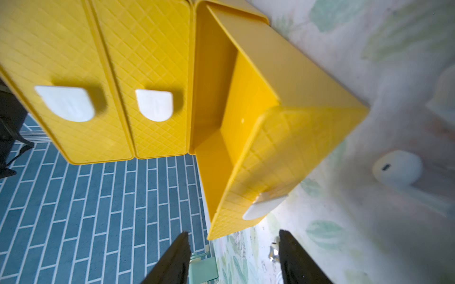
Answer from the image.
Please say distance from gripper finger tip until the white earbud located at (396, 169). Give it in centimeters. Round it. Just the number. 9
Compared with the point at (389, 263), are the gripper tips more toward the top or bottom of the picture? top
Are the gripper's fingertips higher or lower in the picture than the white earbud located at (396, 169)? lower
